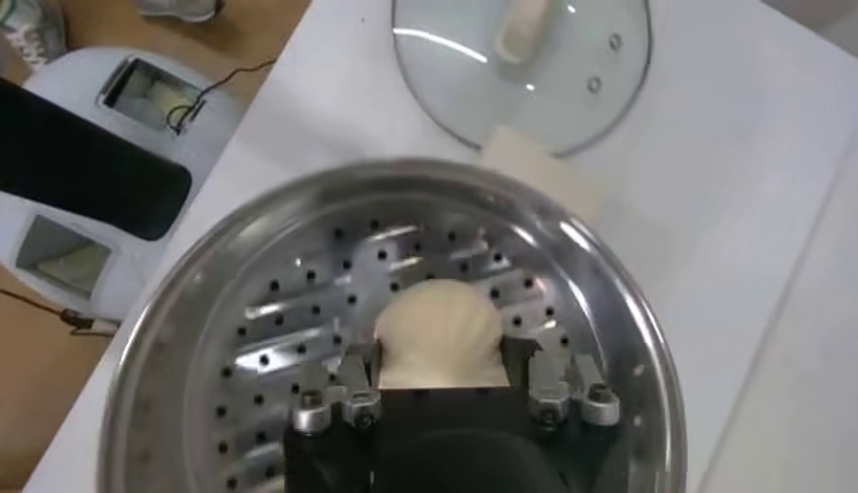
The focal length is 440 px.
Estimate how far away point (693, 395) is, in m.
0.46
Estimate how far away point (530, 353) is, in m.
0.21
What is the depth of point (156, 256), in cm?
90.3
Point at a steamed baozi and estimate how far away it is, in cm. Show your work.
Pixel: (436, 336)
Edge pixels: (374, 337), (501, 330)
Size in pixels = √((501 − 374)² + (337 − 330)²) = 127 px
Actual size ≈ 6.8 cm
Distance = focal length × actual size / size in pixels = 440 × 6.8 / 127 = 23.6 cm
